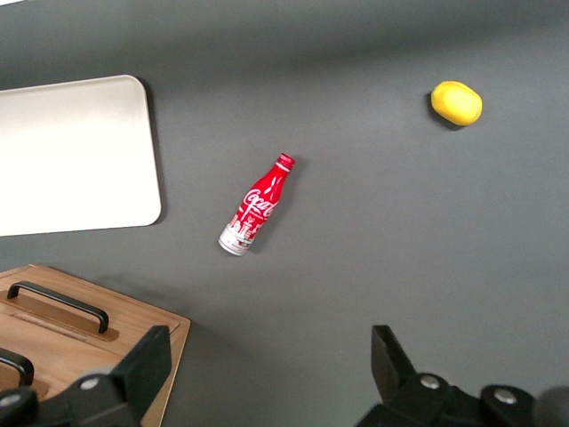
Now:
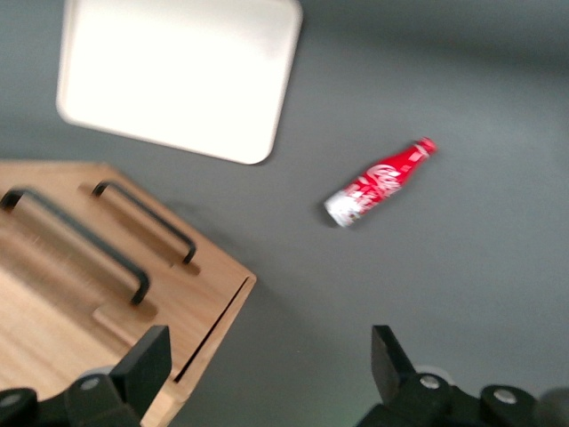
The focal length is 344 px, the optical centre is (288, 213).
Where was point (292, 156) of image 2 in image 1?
[182, 205]
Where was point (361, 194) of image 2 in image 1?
[241, 222]
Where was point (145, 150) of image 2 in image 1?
[62, 240]
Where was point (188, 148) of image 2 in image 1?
[95, 227]
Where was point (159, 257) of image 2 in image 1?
[70, 335]
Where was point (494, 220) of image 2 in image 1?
[377, 204]
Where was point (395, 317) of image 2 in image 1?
[326, 322]
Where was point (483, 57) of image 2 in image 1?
[309, 67]
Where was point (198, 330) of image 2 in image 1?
hidden
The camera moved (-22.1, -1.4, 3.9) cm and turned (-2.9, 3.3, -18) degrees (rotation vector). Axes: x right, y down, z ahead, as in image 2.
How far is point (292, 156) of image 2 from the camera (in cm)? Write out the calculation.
Same point in image 1: (182, 205)
Lens distortion: small
Without the rotation = (182, 205) rotated by (2.9, -3.3, 18) degrees = (170, 151)
Parallax in x = 170 - 292 = -122 px
Pixels from centre = 170 - 288 = -118 px
Depth = (focal length * move right - pixels from centre * move ahead) / parallax = (344 * (-22.1) - (-118) * 3.9) / (-122) = (-7602.4 - (-460.2)) / (-122) = -7142.2 / (-122) = 58.5 cm
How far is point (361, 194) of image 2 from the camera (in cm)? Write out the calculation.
Same point in image 1: (241, 222)
Lens distortion: small
Without the rotation = (241, 222) rotated by (2.9, -3.3, 18) degrees = (223, 187)
Parallax in x = 223 - 361 = -138 px
Pixels from centre = 223 - 288 = -65 px
Depth = (focal length * move right - pixels from centre * move ahead) / parallax = (344 * (-22.1) - (-65) * 3.9) / (-138) = (-7602.4 - (-253.5)) / (-138) = -7348.9 / (-138) = 53.3 cm
